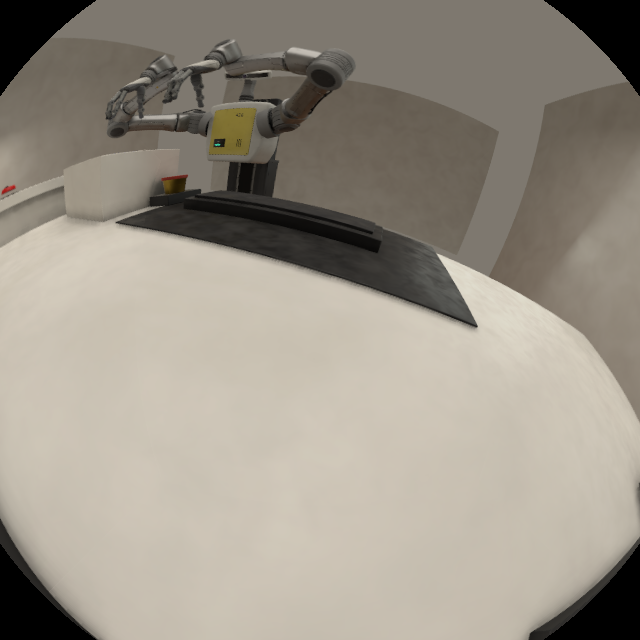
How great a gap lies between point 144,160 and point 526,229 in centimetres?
340.1

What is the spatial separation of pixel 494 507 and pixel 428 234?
5.37 metres

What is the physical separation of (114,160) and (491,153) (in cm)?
581.8

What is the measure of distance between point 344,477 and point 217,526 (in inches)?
2.99

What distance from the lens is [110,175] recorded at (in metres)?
0.33

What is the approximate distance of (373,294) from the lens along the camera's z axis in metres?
0.30

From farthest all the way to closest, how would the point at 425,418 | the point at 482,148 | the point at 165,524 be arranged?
the point at 482,148 > the point at 425,418 > the point at 165,524

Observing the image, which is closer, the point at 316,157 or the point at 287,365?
the point at 287,365

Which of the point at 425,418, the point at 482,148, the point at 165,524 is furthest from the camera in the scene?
the point at 482,148

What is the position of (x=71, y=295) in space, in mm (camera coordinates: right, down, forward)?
(-298, -29, 167)

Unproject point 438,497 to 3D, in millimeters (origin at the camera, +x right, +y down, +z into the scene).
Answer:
(75, 113, 106)

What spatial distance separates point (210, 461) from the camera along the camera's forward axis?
0.10 m

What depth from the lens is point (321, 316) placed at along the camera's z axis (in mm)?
237

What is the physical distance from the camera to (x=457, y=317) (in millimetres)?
294

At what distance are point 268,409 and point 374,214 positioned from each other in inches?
205.57

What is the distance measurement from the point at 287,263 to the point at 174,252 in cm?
17.2

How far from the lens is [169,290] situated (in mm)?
217

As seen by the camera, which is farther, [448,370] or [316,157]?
[316,157]

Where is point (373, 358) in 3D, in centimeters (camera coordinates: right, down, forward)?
(4.7, 3.4, 20.2)

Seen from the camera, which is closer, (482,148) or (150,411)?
(150,411)

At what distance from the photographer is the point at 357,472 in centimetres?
11.8

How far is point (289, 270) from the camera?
30.5 cm

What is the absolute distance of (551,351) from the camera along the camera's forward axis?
0.31 m
